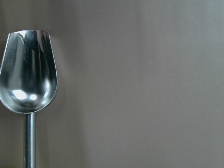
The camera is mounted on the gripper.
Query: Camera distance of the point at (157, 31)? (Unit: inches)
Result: 11.8 in
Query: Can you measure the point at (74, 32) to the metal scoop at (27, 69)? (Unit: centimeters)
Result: 10.6 cm
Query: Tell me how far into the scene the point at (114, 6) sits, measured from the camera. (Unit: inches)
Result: 11.6 in
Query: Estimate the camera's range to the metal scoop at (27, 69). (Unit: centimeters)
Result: 27.8 cm
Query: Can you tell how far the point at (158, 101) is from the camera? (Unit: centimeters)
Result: 31.0 cm
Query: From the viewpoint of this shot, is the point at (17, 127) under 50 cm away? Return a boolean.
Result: True
